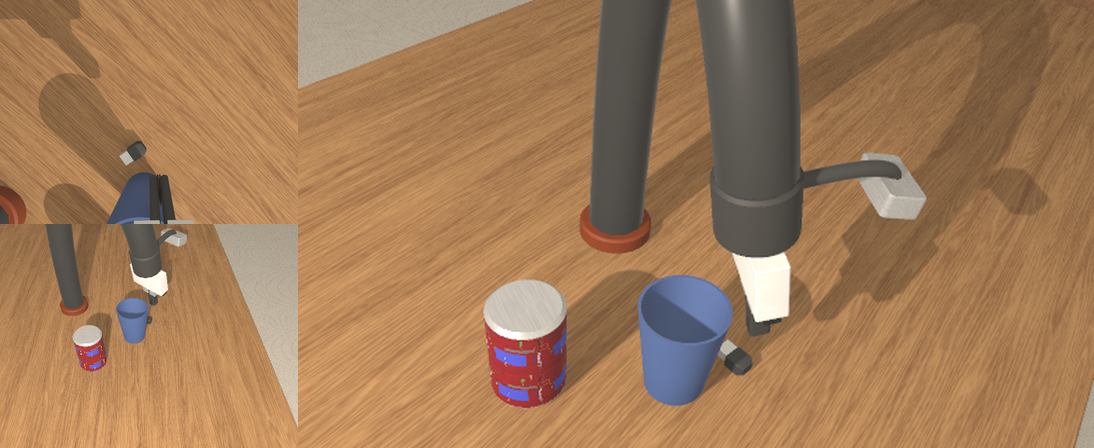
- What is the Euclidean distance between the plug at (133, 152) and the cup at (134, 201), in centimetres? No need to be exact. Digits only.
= 7
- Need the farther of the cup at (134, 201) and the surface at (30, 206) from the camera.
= surface at (30, 206)
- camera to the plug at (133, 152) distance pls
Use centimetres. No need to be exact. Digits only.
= 24
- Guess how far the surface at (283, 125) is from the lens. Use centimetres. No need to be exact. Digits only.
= 25
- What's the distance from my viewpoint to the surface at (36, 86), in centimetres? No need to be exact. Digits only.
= 24
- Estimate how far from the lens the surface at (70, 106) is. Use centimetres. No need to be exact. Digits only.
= 24
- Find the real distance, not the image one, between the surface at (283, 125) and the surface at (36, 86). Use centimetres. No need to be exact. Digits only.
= 39
